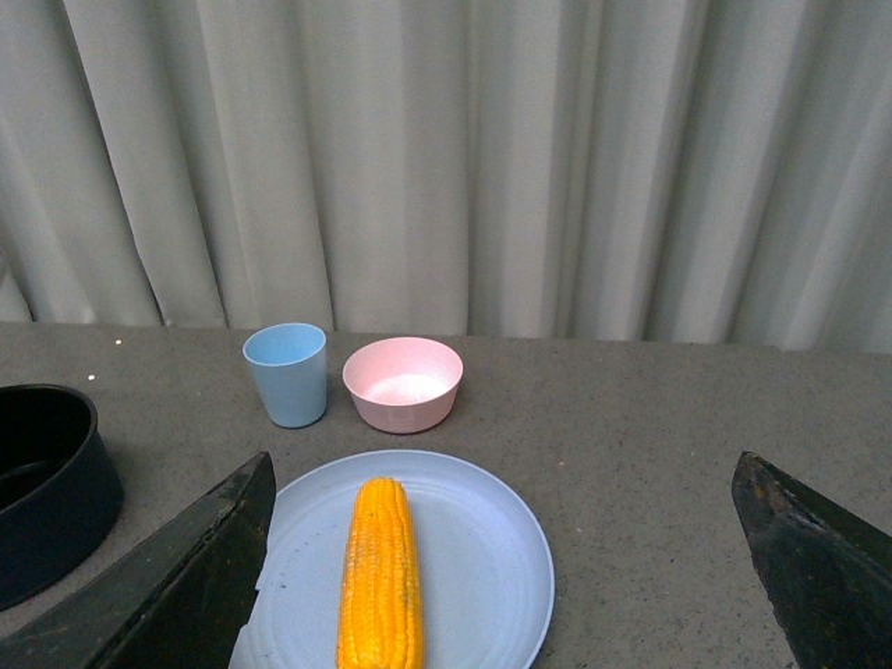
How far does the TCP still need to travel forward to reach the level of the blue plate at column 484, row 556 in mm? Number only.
198

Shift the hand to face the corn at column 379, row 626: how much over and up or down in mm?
left: 47, down: 229

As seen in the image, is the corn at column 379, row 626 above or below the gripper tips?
below

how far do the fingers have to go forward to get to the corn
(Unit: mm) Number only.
115

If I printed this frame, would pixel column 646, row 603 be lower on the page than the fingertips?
yes

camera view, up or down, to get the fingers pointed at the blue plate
down

